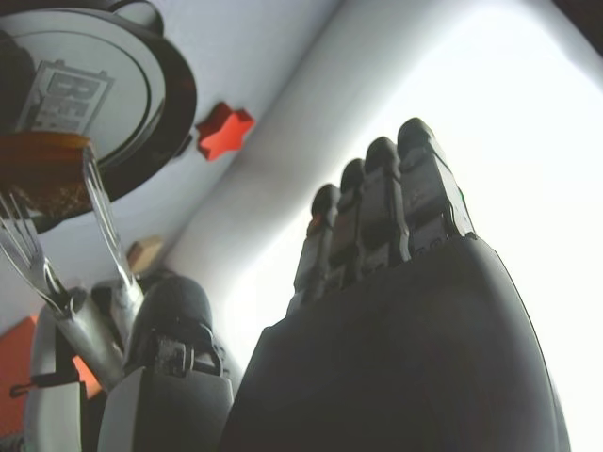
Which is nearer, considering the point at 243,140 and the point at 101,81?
the point at 101,81

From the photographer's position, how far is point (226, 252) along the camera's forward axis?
17.66 inches

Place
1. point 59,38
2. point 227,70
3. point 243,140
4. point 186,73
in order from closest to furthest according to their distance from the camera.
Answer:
1. point 59,38
2. point 186,73
3. point 227,70
4. point 243,140

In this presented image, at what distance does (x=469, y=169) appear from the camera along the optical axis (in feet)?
1.023

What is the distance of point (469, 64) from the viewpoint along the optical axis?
275 mm

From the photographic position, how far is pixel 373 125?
32.2 cm

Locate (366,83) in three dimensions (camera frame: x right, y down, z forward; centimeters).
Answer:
(4.3, -15.6, 30.8)

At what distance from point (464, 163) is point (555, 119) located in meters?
0.081

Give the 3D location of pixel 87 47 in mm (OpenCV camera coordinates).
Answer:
(-125, -103, 161)

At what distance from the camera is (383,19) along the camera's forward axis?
0.280 meters

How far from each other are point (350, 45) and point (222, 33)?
129 millimetres

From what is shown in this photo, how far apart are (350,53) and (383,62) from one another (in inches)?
1.32

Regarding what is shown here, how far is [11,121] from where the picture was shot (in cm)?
16.3

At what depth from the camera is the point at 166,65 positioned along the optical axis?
19.8 cm

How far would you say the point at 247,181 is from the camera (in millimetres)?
398

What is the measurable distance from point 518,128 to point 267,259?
0.325 meters

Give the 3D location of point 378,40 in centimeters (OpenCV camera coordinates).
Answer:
(5.2, -18.6, 28.9)

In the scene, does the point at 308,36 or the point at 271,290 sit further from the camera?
the point at 271,290

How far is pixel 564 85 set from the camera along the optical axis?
25.9cm

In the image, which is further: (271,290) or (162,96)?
(271,290)

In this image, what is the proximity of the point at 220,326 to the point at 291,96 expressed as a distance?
36.4 cm

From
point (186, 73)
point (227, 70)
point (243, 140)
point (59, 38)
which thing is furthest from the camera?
point (243, 140)

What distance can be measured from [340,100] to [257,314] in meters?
0.323
